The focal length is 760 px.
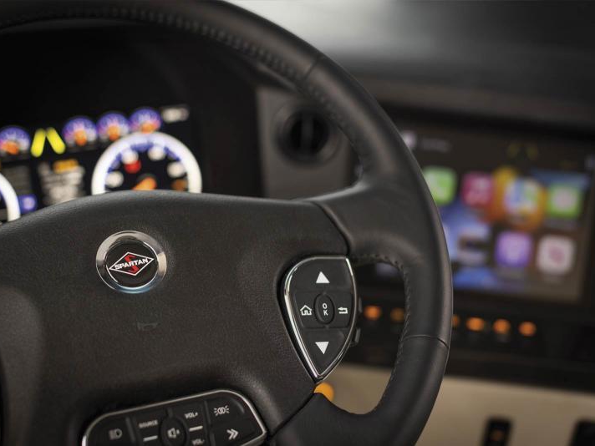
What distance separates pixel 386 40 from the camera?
1262 mm

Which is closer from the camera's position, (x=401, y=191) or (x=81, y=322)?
(x=81, y=322)

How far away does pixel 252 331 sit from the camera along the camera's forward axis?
0.68m

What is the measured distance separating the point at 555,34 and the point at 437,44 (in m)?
0.19

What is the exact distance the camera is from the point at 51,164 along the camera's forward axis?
47.5 inches

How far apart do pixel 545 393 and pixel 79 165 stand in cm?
86

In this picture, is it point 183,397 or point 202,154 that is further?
point 202,154

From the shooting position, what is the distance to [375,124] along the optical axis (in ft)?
2.52

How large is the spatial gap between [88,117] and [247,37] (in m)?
0.56

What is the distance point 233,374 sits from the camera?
67cm

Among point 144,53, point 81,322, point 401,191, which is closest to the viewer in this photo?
point 81,322

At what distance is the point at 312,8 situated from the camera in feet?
3.93

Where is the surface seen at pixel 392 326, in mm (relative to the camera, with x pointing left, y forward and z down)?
(-161, 1284, 177)

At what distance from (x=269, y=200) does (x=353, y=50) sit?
0.59 m

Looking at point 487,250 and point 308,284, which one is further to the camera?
point 487,250

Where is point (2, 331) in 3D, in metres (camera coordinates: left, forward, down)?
(0.25, 0.63, 0.09)

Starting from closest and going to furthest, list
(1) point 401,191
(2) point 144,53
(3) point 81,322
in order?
1. (3) point 81,322
2. (1) point 401,191
3. (2) point 144,53

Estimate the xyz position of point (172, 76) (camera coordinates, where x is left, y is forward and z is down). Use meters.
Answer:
(0.21, 1.24, -0.24)

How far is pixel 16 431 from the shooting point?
2.02 ft

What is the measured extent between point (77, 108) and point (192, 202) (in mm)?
602

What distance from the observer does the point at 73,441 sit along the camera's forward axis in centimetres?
62

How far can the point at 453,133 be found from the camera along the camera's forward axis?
1281mm

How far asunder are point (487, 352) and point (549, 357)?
0.11m
